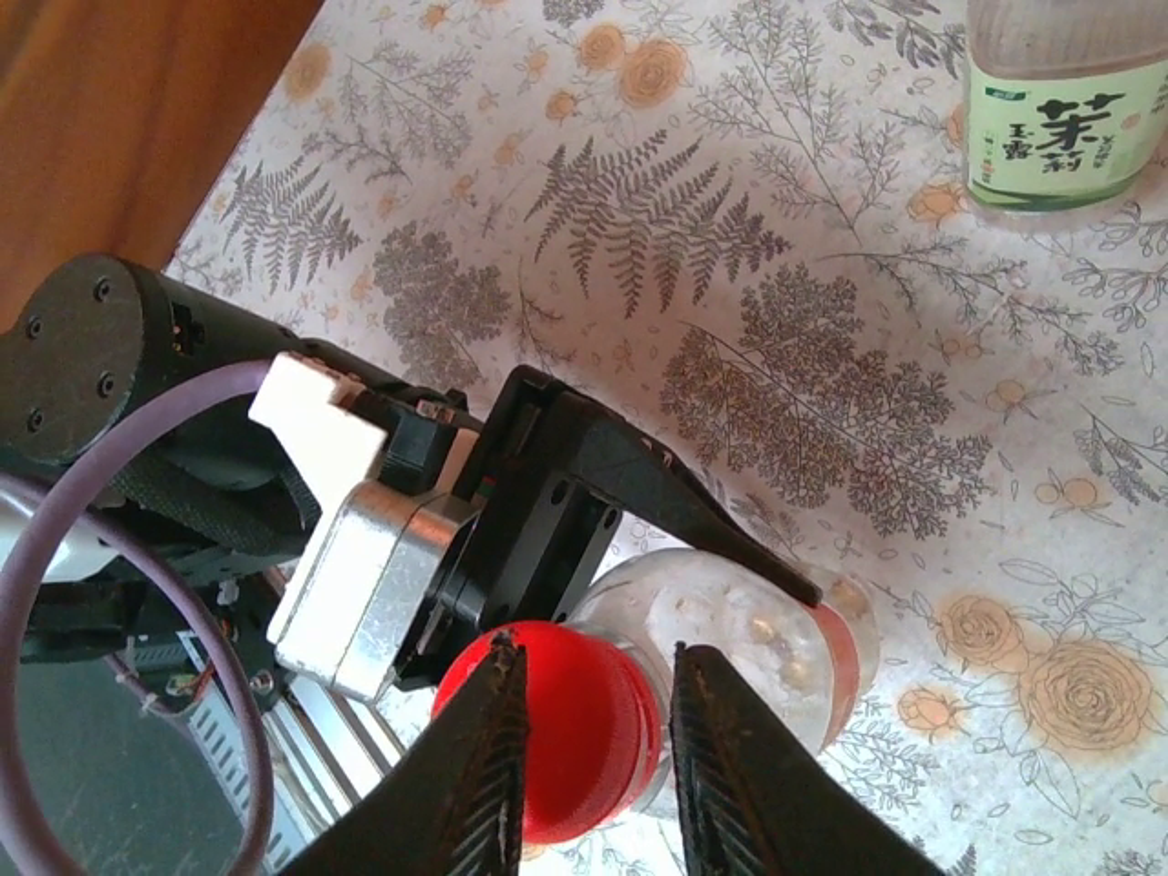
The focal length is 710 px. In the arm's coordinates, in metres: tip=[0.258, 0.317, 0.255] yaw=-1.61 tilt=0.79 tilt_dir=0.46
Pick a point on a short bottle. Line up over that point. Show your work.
Short bottle: pixel (783, 639)
Going straight down, the gripper lands at: (621, 677)
Offset right in the picture: about 0.007 m
Offset up in the picture: about 0.000 m
Picture right, in the arm's axes = (cos(yaw), sin(yaw)) = (cos(-1.61), sin(-1.61)) = (-0.039, -0.999)
Picture up, in the arm's axes = (-sin(yaw), cos(yaw)) = (0.999, -0.039)
Move = offset right * picture right + offset up * picture up = 0.007 * (-0.039, -0.999) + 0.000 * (0.999, -0.039) = (0.000, -0.007) m
Goal = tip + move = (0.258, 0.317) + (0.000, -0.007) = (0.258, 0.310) m
Distance to move = sqrt(0.000^2 + (-0.007)^2) = 0.007 m
Lined up already (within 0.02 m)? 0.007 < 0.02, so yes
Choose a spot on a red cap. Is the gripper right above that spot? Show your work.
Red cap: pixel (575, 729)
Going straight down, the gripper lands at: (621, 677)
Offset right in the picture: about -0.006 m
Offset up in the picture: about -0.006 m
Picture right, in the arm's axes = (cos(yaw), sin(yaw)) = (cos(-1.61), sin(-1.61)) = (-0.039, -0.999)
Picture up, in the arm's axes = (-sin(yaw), cos(yaw)) = (0.999, -0.039)
Move = offset right * picture right + offset up * picture up = -0.006 * (-0.039, -0.999) + (-0.006) * (0.999, -0.039) = (-0.006, 0.006) m
Goal = tip + move = (0.258, 0.317) + (-0.006, 0.006) = (0.252, 0.323) m
Distance to move = sqrt((-0.006)^2 + 0.006^2) = 0.008 m
Lined up (within 0.02 m)? 0.008 < 0.02, so yes
